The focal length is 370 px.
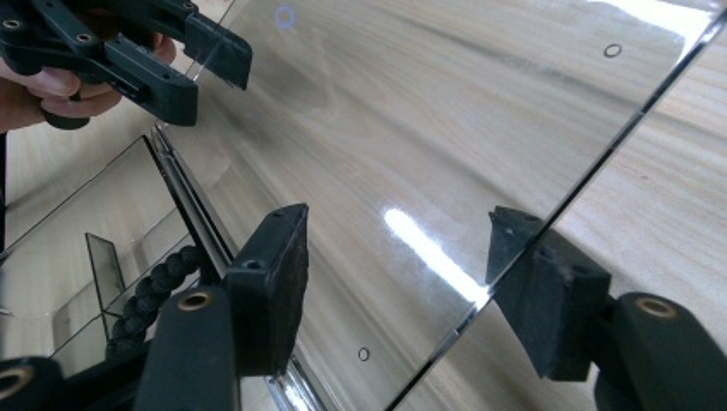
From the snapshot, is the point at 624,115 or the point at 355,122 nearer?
the point at 624,115

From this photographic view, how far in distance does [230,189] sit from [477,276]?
146 millimetres

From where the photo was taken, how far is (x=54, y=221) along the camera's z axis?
0.271 meters

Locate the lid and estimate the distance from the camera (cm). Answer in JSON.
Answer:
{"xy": [446, 120], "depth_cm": 17.9}

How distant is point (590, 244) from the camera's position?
0.128 meters

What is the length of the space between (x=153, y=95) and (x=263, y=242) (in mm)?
120

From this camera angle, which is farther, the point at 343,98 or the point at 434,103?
the point at 343,98

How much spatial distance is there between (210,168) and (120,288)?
0.273 feet

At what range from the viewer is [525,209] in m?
0.143

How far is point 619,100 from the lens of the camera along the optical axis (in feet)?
0.495

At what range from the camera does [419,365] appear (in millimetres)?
129

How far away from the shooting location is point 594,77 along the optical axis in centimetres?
16.1

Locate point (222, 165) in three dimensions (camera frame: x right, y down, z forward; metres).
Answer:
(-0.087, -0.025, 0.229)

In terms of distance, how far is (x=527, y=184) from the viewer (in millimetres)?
148

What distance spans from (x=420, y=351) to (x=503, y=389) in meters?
0.029

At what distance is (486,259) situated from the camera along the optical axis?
13.9 cm

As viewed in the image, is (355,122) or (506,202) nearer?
(506,202)

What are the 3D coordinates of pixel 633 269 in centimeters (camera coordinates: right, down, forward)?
(8.7, 2.1, 11.9)
